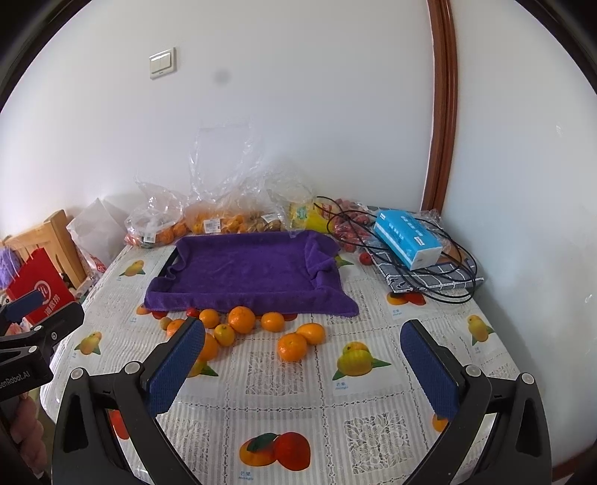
Query: what is distance of pixel x=305, y=277 to the camera
Result: I'd estimate 18 in.
Query: The blue tissue box @ x=407, y=239 and pixel x=380, y=63: distance?
Result: approx 19 in
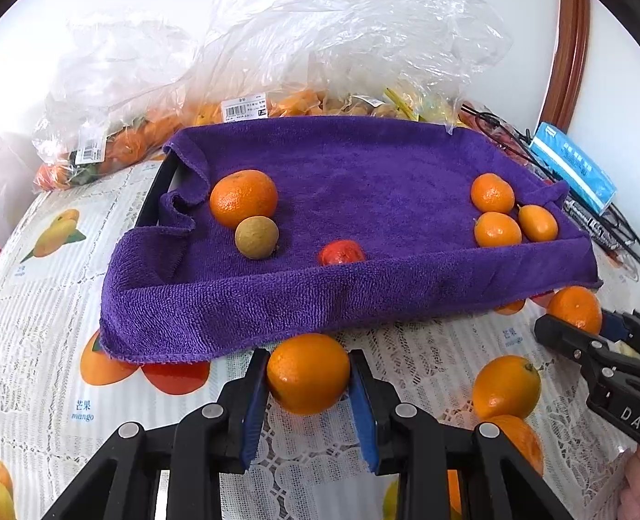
Query: what is distance of the purple-towel tray @ x=239, y=302 to the camera
Result: I'd estimate 4 in.
Query: Pixel x=472, y=254 and pixel x=305, y=324: distance?
Result: approx 3 in
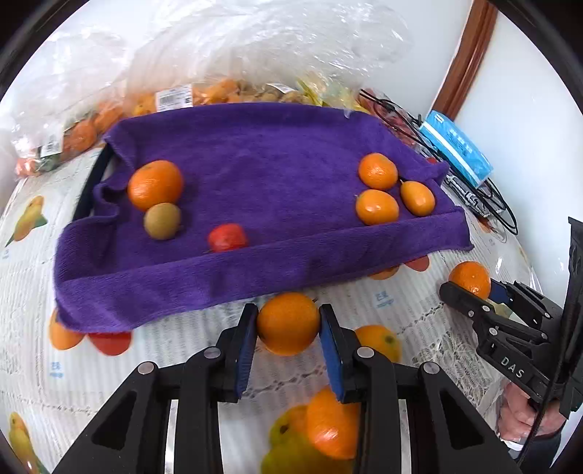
Query: what is distance of the greenish-brown fruit @ x=162, y=221 to the camera
Result: I'd estimate 5 in.
Query: The small red fruit @ x=227, y=237 and the small orange @ x=288, y=323: distance?
Result: approx 2 in
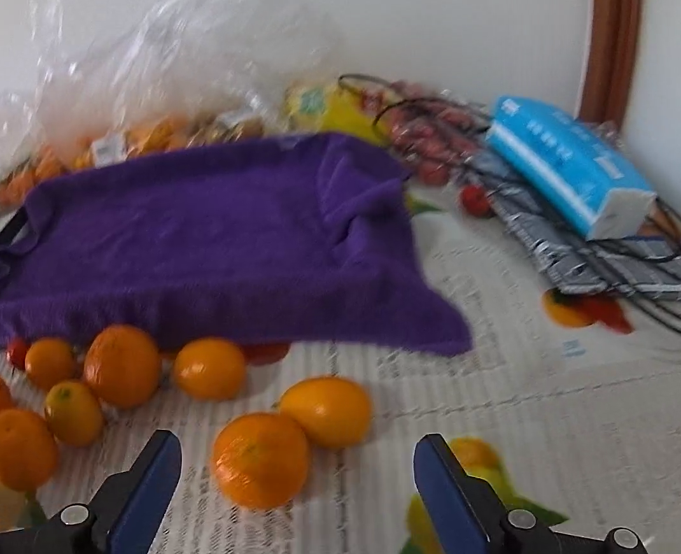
Query: what is distance of the yellow-orange fruit @ x=328, y=410 to the camera
Result: I'd estimate 6 in.
Query: The towel @ x=187, y=258 and the blue tissue pack @ x=569, y=163: distance?
Result: approx 12 in
